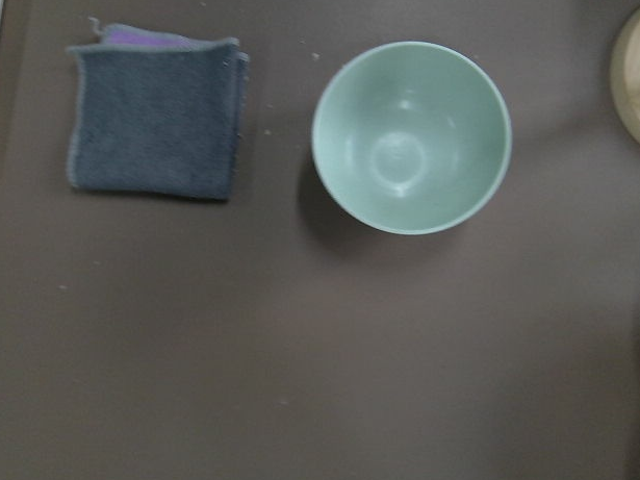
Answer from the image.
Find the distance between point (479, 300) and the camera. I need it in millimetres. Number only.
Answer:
374
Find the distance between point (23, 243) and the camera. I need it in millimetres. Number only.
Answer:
374
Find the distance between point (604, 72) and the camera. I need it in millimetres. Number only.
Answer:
388
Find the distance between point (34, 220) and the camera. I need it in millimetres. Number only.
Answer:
375
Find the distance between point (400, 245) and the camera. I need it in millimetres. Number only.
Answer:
376
